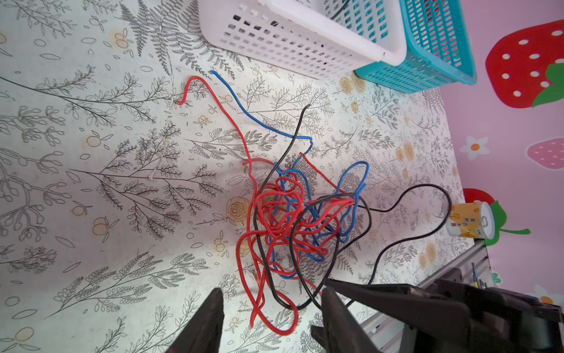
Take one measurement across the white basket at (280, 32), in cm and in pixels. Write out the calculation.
True span: about 23.7 cm
Edges: (206, 39), (405, 39)
Span in pixels = 405 - 206 = 199 px
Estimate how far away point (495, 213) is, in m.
0.533
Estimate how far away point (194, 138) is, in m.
0.208
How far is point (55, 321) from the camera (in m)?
0.142
